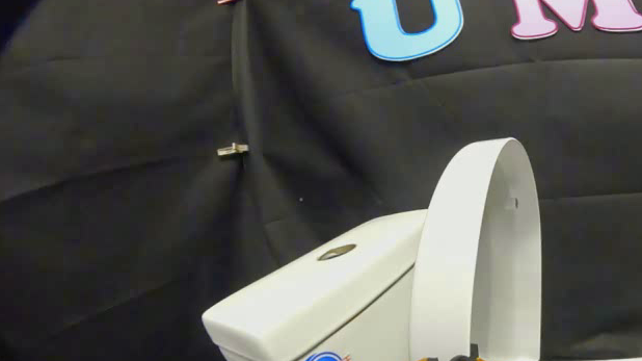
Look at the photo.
What's farther from the viewpoint: point (180, 139) or point (624, 203)? point (180, 139)
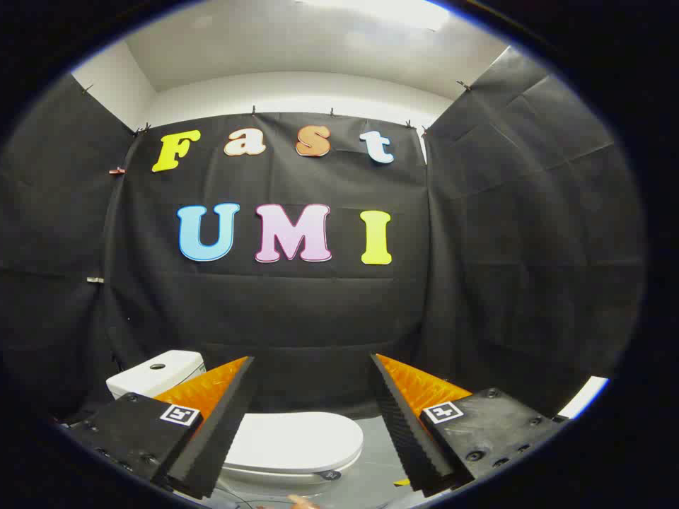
What's farther from the viewpoint: point (457, 278) or point (397, 201)? point (397, 201)
